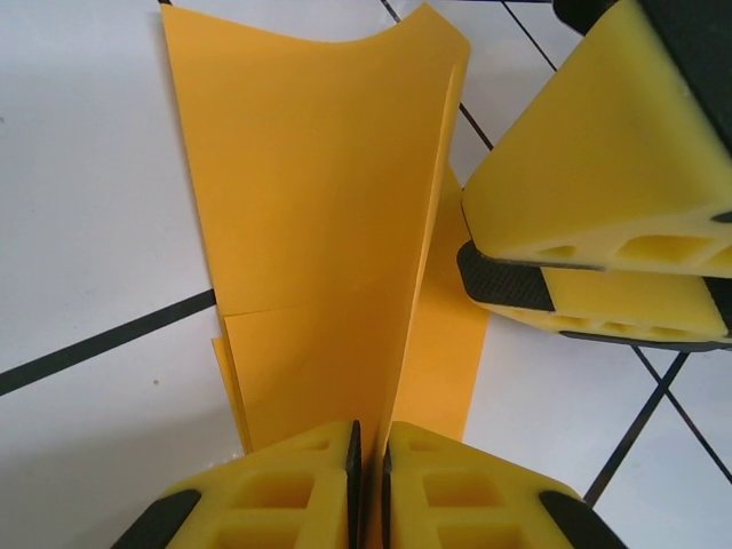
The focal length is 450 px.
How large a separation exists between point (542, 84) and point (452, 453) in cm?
22.1

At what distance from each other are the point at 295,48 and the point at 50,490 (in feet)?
0.463

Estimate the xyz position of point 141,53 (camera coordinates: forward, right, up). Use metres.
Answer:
(0.127, -0.063, 0.063)

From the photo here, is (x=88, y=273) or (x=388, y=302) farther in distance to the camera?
(x=388, y=302)

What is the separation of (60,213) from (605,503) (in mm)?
163

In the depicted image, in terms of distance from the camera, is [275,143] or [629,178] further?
[275,143]

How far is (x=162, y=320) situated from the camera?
0.098 m

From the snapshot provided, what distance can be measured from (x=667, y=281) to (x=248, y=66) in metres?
0.133

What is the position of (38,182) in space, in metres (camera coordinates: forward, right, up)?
(0.099, -0.072, 0.021)

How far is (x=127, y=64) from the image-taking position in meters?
0.123

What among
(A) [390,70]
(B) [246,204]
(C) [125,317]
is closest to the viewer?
(C) [125,317]

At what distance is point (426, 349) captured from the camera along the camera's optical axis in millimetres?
126

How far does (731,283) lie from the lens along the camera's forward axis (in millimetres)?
109

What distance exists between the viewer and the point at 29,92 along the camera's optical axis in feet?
0.351

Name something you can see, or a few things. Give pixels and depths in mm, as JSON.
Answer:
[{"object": "paper", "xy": [320, 228], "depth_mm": 126}]

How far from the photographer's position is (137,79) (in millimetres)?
122

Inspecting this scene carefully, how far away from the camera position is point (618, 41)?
2.47 inches

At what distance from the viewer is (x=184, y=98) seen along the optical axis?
4.90 inches
